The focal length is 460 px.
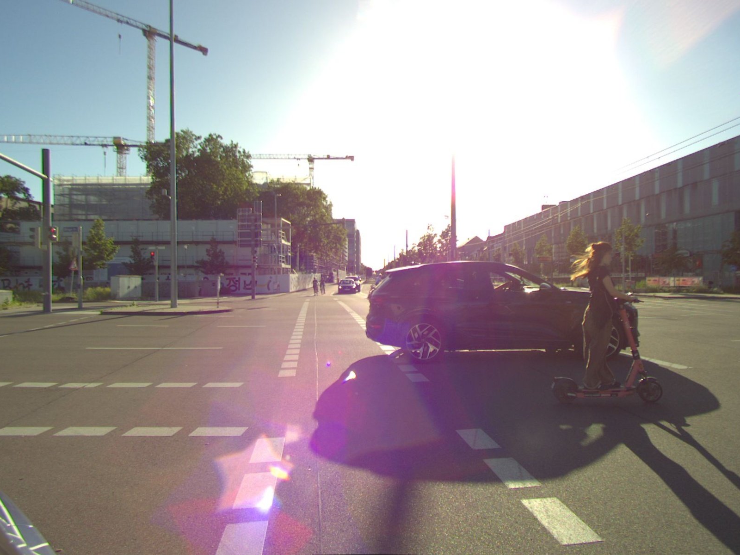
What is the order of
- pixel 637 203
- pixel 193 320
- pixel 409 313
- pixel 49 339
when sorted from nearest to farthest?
pixel 409 313 → pixel 49 339 → pixel 193 320 → pixel 637 203

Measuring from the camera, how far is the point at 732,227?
54336 millimetres

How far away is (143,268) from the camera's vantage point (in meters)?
51.4

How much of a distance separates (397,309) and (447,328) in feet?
2.82

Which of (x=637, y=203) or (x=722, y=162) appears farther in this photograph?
(x=637, y=203)

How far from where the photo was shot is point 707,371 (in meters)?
6.38

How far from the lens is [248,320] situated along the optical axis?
15053mm

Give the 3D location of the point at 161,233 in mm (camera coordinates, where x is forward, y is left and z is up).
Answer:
(55678, 25271, 5218)

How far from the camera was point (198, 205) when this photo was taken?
6852 centimetres

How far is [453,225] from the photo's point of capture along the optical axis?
34353 millimetres

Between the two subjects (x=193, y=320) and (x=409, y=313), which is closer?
(x=409, y=313)

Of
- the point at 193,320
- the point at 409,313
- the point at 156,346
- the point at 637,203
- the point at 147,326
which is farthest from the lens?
the point at 637,203

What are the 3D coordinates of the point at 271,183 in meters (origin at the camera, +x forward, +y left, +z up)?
(76.63, 16.35, 15.13)

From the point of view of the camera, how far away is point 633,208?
74107 mm

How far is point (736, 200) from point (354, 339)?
63.5 meters

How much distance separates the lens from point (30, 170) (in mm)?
16847

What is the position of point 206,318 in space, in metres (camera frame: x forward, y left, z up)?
(15.59, 5.53, -1.37)

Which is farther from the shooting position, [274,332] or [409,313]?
[274,332]

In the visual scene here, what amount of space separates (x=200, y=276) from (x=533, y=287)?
5071 centimetres

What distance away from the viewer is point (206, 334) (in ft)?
38.3

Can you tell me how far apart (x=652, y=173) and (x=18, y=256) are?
293ft

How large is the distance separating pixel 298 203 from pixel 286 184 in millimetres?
4248

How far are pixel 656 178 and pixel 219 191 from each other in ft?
208
